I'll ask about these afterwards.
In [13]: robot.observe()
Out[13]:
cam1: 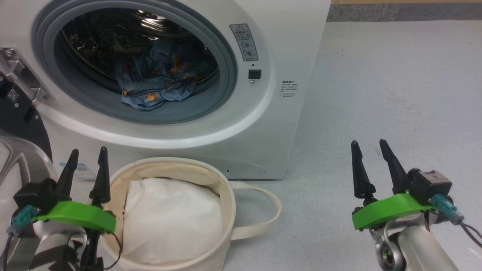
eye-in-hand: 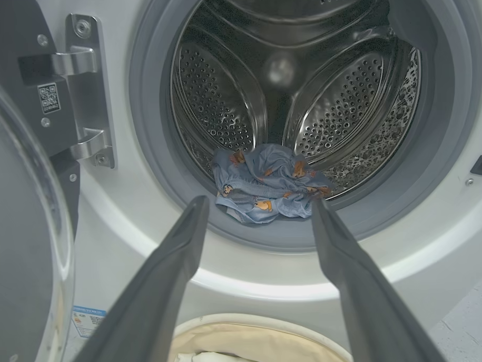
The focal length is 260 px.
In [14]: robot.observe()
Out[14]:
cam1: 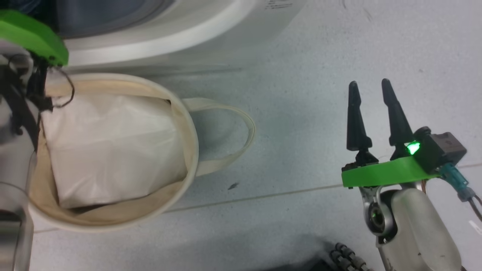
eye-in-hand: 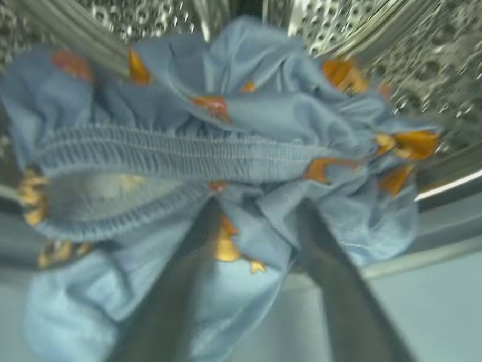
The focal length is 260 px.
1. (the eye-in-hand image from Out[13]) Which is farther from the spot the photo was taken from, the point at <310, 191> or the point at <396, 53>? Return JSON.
{"estimate": "point at <396, 53>"}
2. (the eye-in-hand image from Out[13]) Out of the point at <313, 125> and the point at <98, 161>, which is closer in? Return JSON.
{"estimate": "point at <98, 161>"}
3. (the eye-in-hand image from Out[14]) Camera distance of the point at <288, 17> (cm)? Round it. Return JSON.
{"estimate_cm": 32}
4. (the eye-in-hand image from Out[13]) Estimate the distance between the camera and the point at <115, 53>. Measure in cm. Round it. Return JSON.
{"estimate_cm": 23}
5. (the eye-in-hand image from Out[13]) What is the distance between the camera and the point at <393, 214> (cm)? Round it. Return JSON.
{"estimate_cm": 30}
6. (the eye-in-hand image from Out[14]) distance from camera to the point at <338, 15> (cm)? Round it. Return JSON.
{"estimate_cm": 31}
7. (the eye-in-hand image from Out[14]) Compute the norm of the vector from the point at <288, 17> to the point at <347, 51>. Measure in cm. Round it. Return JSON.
{"estimate_cm": 9}
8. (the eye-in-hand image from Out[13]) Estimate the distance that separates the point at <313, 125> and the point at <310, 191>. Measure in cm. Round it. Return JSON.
{"estimate_cm": 28}
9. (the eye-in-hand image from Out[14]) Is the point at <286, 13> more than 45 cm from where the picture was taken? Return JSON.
{"estimate": false}
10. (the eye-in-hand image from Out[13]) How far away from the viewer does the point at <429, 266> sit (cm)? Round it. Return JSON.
{"estimate_cm": 32}
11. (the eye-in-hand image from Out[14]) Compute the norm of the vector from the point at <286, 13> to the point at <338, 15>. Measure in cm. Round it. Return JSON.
{"estimate_cm": 7}
